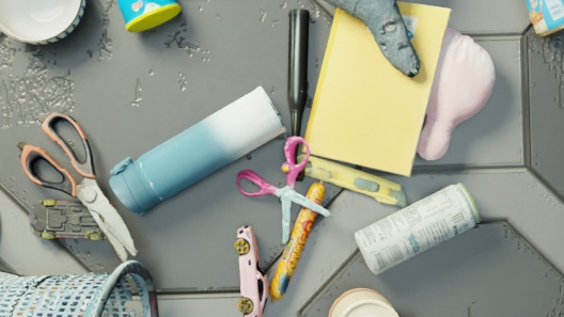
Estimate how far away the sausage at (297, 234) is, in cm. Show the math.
Opposite edges: (324, 184), (274, 300)
Actual span across the line of sight: about 15.6 cm
Span in the image = sqrt((324 - 274)^2 + (300 - 184)^2) = 126 px
Focal length: about 980 px
Depth = focal length * actual span / span in the image = 980 * 15.6 / 126 = 121.3 cm
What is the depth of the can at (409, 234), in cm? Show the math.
Opposite edges: (362, 256), (474, 199)
Actual span across the line of sight: about 15.3 cm
Span in the image = sqrt((474 - 362)^2 + (256 - 199)^2) = 126 px
Depth = focal length * actual span / span in the image = 980 * 15.3 / 126 = 119.0 cm
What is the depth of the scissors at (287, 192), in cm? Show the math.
Opposite edges: (238, 172), (288, 242)
Actual span across the line of sight: about 10.5 cm
Span in the image = sqrt((288 - 238)^2 + (242 - 172)^2) = 86 px
Depth = focal length * actual span / span in the image = 980 * 10.5 / 86 = 119.7 cm
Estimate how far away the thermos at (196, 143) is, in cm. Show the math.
Opposite edges: (116, 196), (274, 106)
Actual span across the line of sight: about 22.1 cm
Span in the image = sqrt((274 - 116)^2 + (196 - 106)^2) = 182 px
Depth = focal length * actual span / span in the image = 980 * 22.1 / 182 = 119.0 cm
